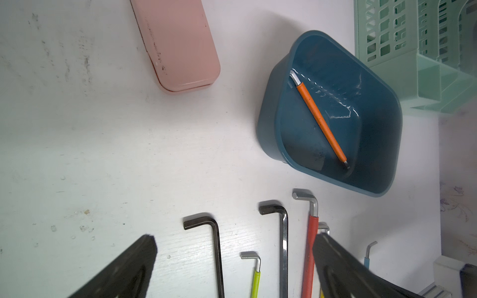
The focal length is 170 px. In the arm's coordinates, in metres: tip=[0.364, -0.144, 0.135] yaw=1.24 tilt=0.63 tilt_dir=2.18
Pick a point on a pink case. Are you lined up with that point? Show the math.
Pink case: pixel (178, 44)
Where the gripper would land if lowered straight down: (196, 193)
Gap right in the image: about -0.024 m
Gap up in the image: about 0.155 m
Image right, in the arm's axes = (cos(yaw), sin(yaw)) = (cos(1.24), sin(1.24)) = (0.325, 0.946)
Image up, in the arm's axes = (-sin(yaw), cos(yaw)) = (-0.946, 0.325)
Move = gap right * image right + gap up * image up = -0.024 * (0.325, 0.946) + 0.155 * (-0.946, 0.325) = (-0.154, 0.028) m
New position = tip + move = (0.364, -0.144) + (-0.154, 0.028) = (0.210, -0.116) m
Length of the move = sqrt((-0.154)^2 + 0.028^2) = 0.157 m
Lined up (within 0.02 m)? 0.157 >= 0.02, so no
